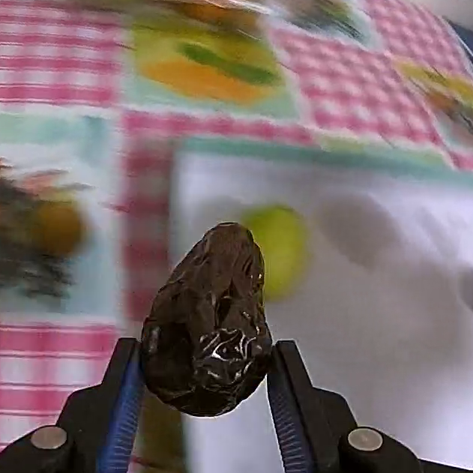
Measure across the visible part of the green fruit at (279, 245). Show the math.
True size ≈ 4.0 cm
Edges: (267, 205), (293, 289)
Apparent size = √((293 − 267)² + (289 − 205)²) = 88 px
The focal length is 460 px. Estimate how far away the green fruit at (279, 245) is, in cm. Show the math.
Depth = focal length × true size / apparent size = 460 × 4.0 / 88 = 20.9 cm
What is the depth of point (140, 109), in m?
0.26
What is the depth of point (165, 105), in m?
0.27
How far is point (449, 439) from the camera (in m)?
0.21
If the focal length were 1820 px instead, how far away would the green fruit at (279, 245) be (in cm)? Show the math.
Depth = focal length × true size / apparent size = 1820 × 4.0 / 88 = 82.7 cm
